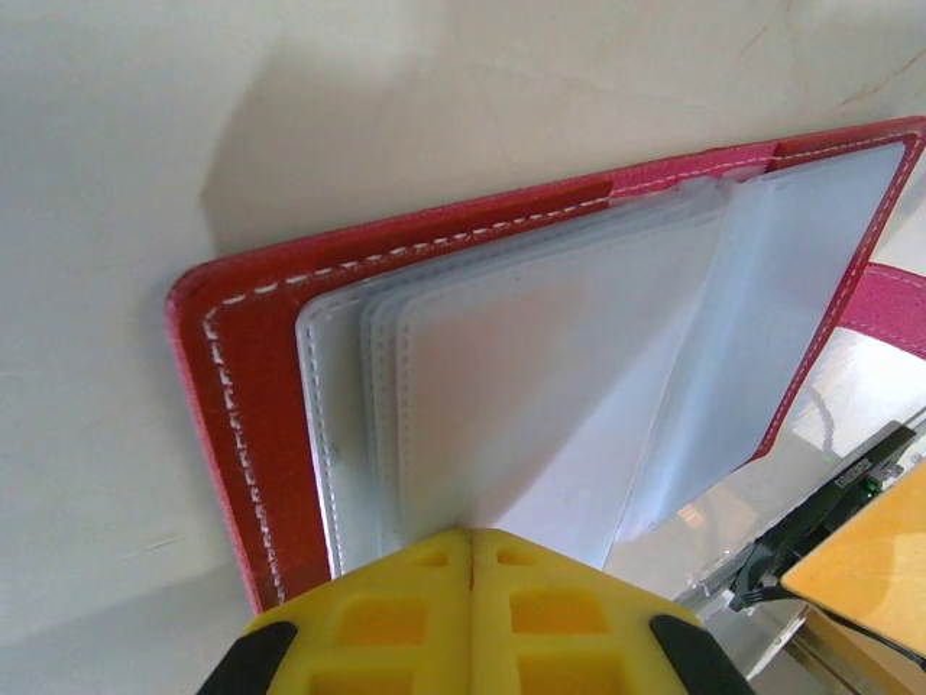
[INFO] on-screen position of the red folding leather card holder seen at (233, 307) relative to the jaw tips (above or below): Above.
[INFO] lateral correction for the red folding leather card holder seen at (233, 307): Left 2.4 cm.
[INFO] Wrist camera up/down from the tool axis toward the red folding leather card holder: Up.
